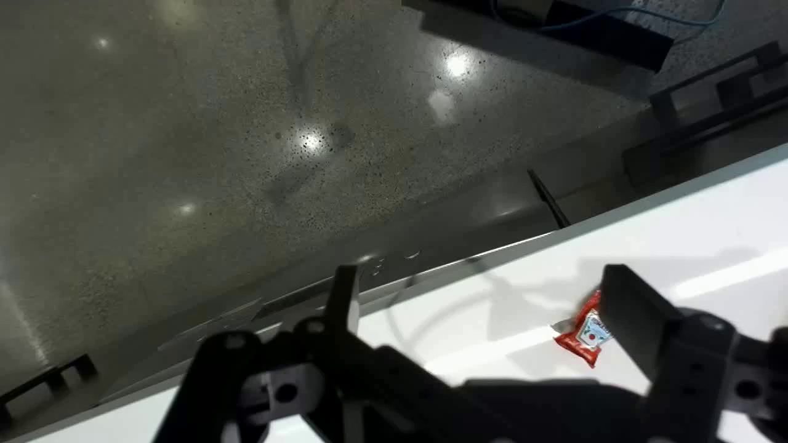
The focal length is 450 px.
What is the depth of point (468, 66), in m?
1.146
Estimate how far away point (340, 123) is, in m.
1.269
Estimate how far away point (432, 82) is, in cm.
117.8
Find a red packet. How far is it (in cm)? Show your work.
Pixel: (583, 339)
Edge pixels: (577, 316), (606, 340)
Size in pixels = sqrt((606 - 577)^2 + (340 - 316)^2) = 38 px
Actual size: about 2.8 cm
Distance from the camera = focal length * actual size / size in pixels = 450 * 2.8 / 38 = 33.2 cm
